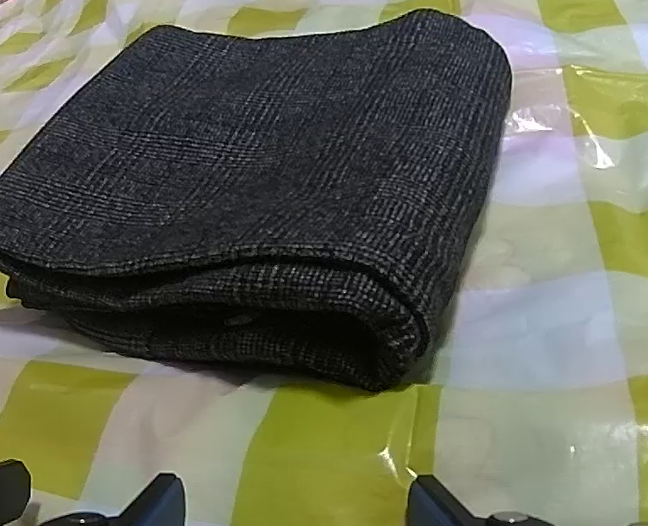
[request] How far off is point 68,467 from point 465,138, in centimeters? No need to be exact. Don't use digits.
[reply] nineteen centimetres
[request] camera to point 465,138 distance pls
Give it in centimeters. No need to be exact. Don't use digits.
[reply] twenty-five centimetres
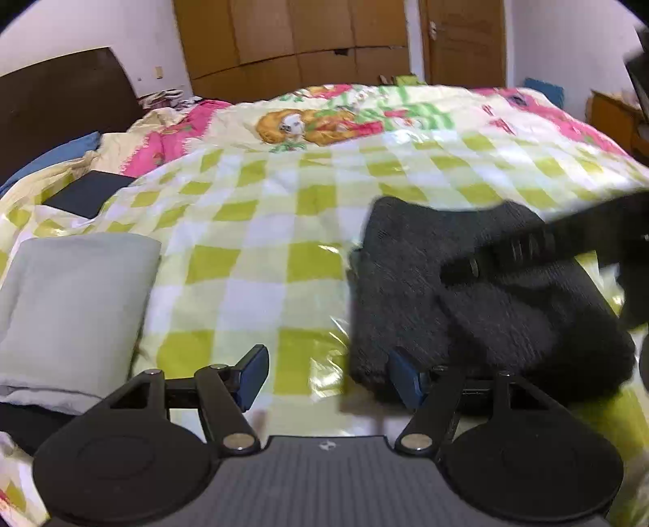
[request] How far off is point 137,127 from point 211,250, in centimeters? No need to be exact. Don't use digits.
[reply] one hundred centimetres
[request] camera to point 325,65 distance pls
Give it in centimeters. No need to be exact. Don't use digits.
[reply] one hundred seventy-eight centimetres
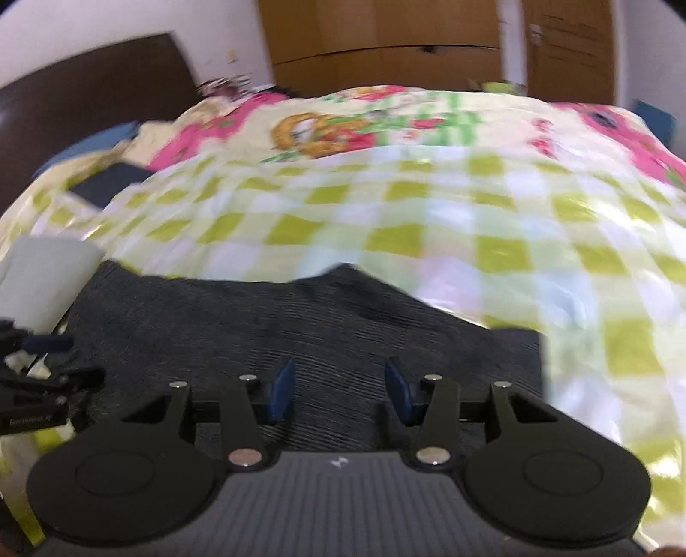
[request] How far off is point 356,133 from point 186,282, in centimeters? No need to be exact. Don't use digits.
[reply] fifty centimetres
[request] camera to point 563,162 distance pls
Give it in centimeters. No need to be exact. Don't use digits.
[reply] forty-one centimetres
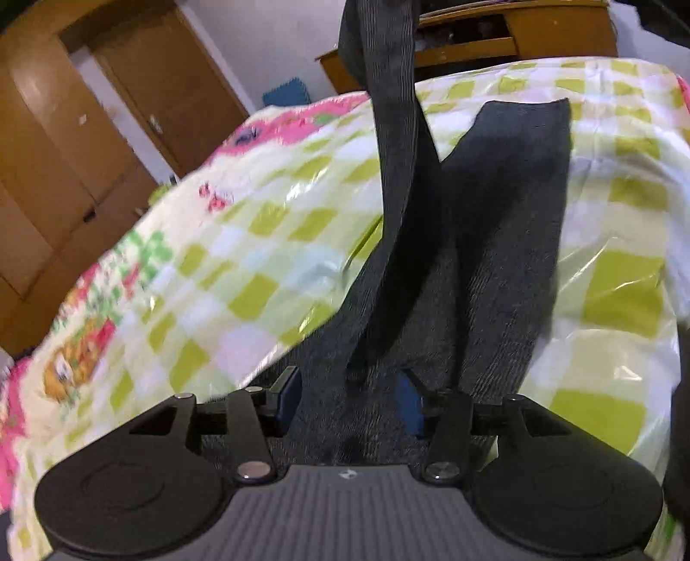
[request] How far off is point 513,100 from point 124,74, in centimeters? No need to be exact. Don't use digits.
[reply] two hundred ninety-five centimetres
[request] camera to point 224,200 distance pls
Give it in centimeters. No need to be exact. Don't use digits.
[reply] sixty centimetres
